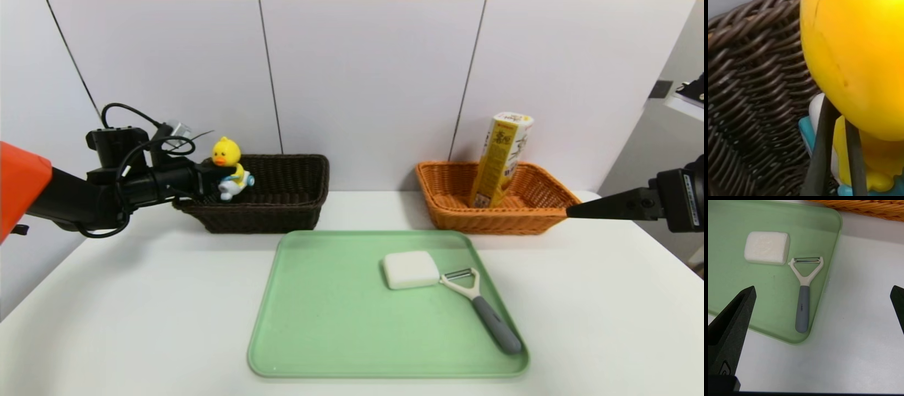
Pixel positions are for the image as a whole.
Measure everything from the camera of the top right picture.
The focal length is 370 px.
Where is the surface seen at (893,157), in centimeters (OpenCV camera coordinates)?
(3.3, 2.2, 13.5)

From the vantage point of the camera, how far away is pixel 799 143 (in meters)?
0.23

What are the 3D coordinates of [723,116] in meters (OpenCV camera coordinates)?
(-0.039, 0.009, 0.187)

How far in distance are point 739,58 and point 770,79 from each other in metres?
0.02

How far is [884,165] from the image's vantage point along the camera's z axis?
0.452 feet

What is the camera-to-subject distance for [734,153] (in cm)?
20.2

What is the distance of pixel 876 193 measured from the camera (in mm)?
146

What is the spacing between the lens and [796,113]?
0.21 metres

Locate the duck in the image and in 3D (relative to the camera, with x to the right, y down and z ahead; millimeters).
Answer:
[903, 16], at (20, -16, 73)

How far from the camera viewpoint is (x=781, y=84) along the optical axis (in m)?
0.20

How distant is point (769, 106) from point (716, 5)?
0.187 ft

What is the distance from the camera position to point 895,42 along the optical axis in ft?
0.25

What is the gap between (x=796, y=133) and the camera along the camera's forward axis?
8.85 inches
